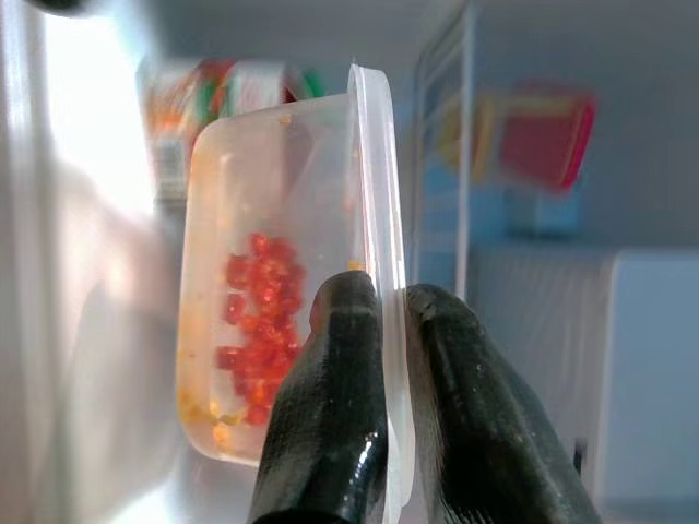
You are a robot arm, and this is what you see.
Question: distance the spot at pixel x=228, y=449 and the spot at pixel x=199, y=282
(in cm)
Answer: 5.4 cm.

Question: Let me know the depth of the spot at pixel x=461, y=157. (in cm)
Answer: 31.1 cm.

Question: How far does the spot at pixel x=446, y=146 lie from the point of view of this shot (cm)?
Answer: 32.1 cm.

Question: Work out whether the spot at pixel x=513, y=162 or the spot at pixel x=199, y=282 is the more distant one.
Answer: The spot at pixel x=513, y=162.

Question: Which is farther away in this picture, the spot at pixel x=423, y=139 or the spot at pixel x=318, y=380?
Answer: The spot at pixel x=423, y=139.

